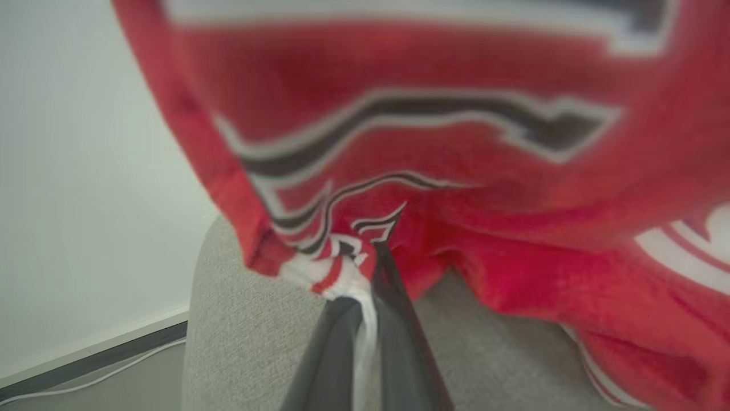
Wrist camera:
[request] Does this frame include the seat? True or false?
[reply] true
[request] Give the depth of pixel (x=207, y=325) relative to the camera. Tell me briefly.
[reply] Looks like 6.4 inches.
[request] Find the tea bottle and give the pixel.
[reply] I'd need a view that shows the tea bottle, and this one doesn't.
